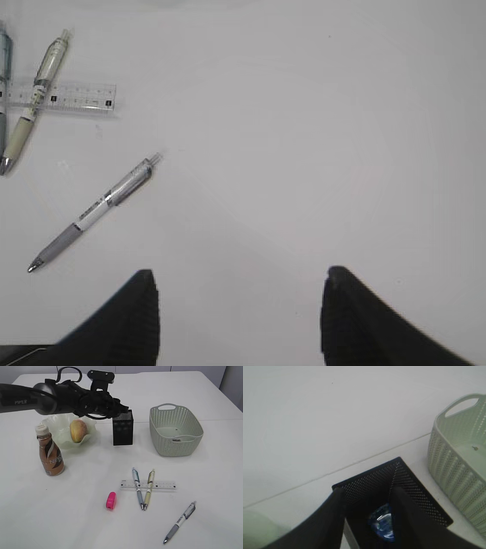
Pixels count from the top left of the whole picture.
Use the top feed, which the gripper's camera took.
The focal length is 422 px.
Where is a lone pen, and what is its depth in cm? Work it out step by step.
Location: (95, 212)
Edge pixels: (29, 272), (160, 156)
Size in the image = √((160 − 29)² + (272 − 156)²) = 175 px
Real size ≈ 15.0 cm
Distance from the camera = focal length × real size / size in the image = 422 × 15.0 / 175 = 36.2 cm
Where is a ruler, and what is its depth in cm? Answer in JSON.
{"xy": [78, 94], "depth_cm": 39.3}
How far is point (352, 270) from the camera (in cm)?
37.8
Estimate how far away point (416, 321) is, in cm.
37.1
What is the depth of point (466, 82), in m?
0.412
